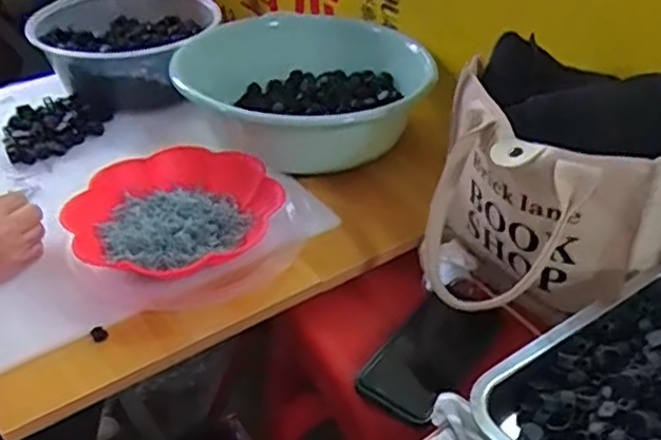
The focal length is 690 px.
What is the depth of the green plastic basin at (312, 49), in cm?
82.3
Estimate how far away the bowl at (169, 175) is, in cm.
70.2
